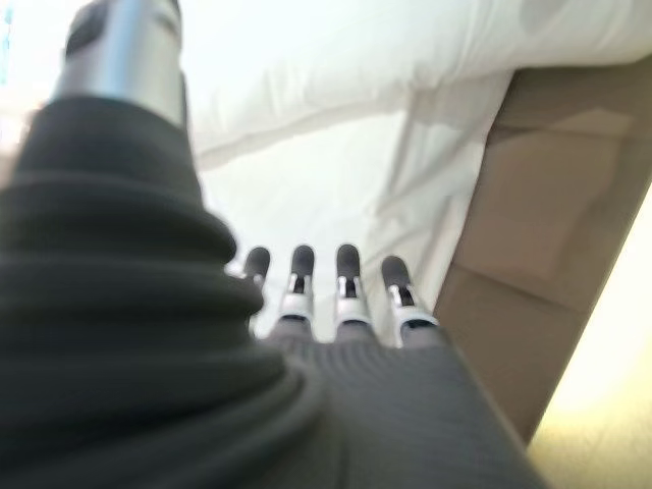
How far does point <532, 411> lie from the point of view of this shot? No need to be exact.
39 centimeters.
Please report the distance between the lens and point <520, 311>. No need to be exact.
I'd say 40 centimeters.
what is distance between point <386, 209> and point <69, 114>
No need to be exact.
About 37 centimeters apart.
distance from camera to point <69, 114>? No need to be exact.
5 centimeters.
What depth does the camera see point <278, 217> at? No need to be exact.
The depth is 52 centimeters.
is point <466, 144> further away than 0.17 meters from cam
Yes.
